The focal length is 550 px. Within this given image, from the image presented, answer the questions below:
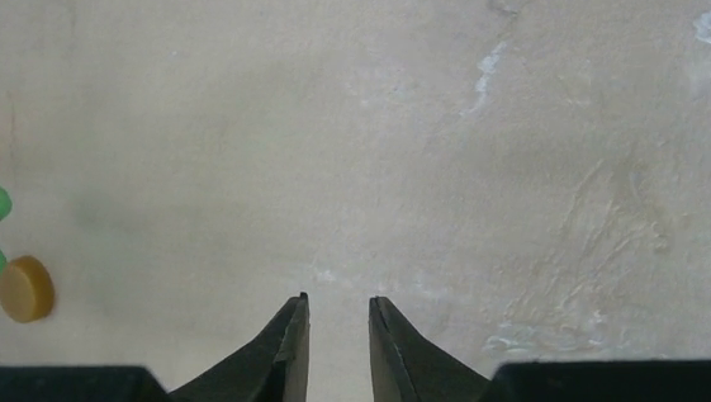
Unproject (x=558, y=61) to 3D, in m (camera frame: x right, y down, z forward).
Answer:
(0.070, -0.048, 0.189)

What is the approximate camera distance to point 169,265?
0.948 feet

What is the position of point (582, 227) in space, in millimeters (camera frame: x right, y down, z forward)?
(81, 9, 197)

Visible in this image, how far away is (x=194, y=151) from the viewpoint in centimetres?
26.7

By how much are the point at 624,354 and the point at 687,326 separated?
0.92 inches

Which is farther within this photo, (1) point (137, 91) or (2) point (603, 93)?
(1) point (137, 91)

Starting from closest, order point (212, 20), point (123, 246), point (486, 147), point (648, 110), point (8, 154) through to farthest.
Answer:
point (648, 110) < point (486, 147) < point (212, 20) < point (123, 246) < point (8, 154)

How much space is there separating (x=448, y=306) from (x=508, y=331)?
0.082 feet

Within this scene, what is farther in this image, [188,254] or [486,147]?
[188,254]

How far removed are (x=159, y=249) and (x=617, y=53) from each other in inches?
9.13

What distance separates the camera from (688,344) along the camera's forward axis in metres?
0.19

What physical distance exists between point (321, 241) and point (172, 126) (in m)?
0.10

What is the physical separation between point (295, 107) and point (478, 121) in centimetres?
7.9

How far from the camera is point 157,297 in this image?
0.974 feet

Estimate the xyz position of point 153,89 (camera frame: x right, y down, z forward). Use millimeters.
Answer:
(-101, -56, 270)

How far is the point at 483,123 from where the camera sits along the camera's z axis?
0.670 ft

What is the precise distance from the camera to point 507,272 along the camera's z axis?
212 mm

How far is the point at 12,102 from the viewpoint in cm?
32.0

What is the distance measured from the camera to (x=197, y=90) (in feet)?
0.85

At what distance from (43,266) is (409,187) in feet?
0.81

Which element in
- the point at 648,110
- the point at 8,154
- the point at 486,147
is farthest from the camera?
the point at 8,154

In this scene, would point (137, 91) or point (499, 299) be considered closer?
point (499, 299)

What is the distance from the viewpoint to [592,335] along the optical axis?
203 millimetres
